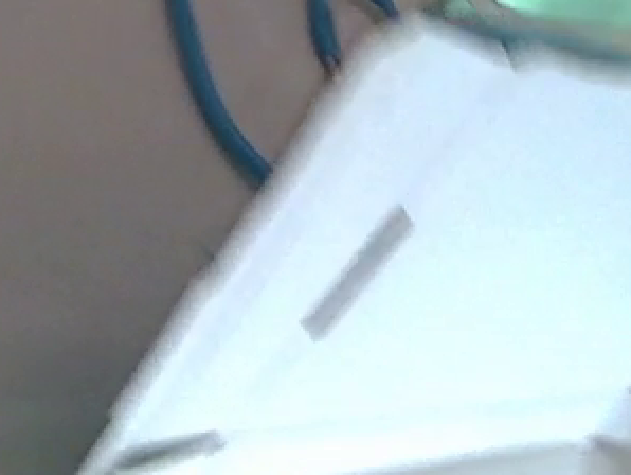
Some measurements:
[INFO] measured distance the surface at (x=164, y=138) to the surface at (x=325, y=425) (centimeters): 14.2
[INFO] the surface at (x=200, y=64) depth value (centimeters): 34.6
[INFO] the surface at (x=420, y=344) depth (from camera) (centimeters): 22.7
